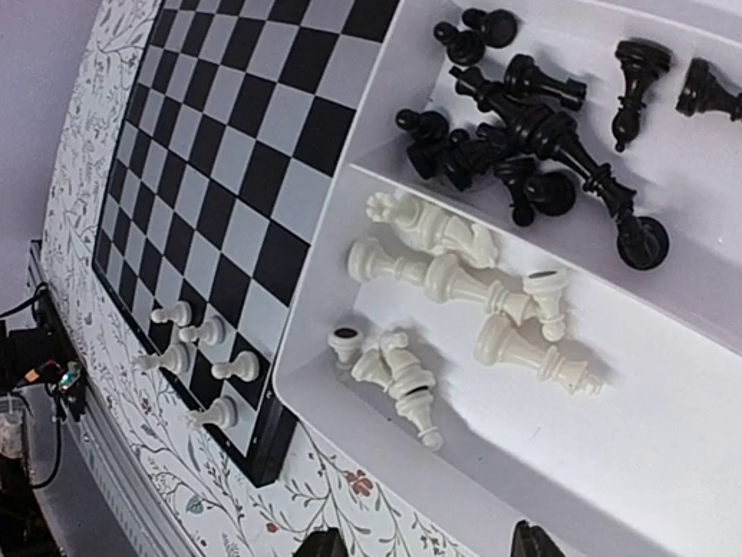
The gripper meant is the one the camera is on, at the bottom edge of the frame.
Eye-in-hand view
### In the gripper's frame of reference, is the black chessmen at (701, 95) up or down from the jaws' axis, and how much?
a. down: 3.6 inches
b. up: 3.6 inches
b

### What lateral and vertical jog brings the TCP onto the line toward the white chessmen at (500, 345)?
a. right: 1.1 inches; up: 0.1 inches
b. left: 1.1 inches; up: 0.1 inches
a

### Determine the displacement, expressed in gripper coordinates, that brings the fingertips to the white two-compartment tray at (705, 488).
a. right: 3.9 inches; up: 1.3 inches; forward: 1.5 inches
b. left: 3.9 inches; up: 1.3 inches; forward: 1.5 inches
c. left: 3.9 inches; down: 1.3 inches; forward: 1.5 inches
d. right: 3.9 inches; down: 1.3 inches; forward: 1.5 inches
d

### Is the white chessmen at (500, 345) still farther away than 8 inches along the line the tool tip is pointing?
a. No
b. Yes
a

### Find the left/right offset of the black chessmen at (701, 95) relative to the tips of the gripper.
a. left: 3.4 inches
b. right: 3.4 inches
b

